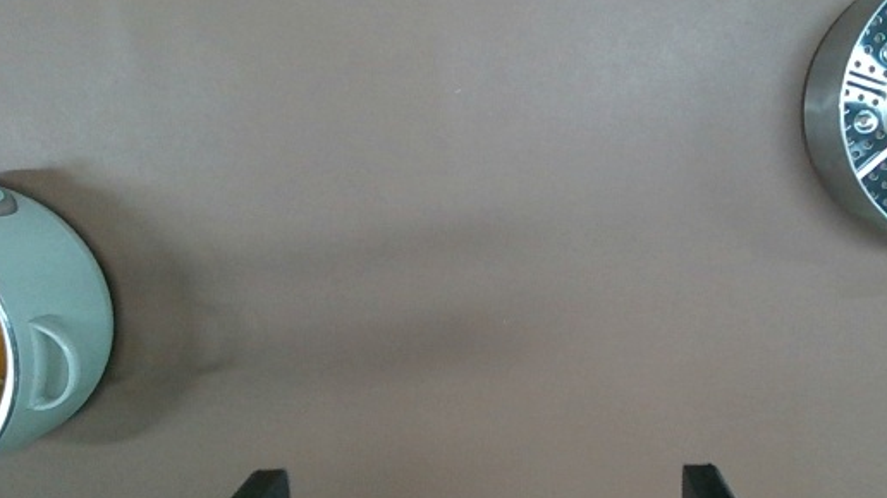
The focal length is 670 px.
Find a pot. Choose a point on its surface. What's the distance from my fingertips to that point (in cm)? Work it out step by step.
Where the fingertips would meet: pixel (489, 476), depth ≈ 16.4 cm
Pot: pixel (40, 318), depth ≈ 51.0 cm
Ahead = object depth - fingertip depth = 51.0 - 16.4 = 34.6 cm
Right of the fingertips ≈ -37.1 cm
Down from the fingertips ≈ 0.5 cm
Straight-line distance = √(ahead² + right² + down²) = √(34.6² + (-37.1)² + 0.5²) = 50.7 cm
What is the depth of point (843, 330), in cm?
62.2
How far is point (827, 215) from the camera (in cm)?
60.5
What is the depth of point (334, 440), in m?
0.652
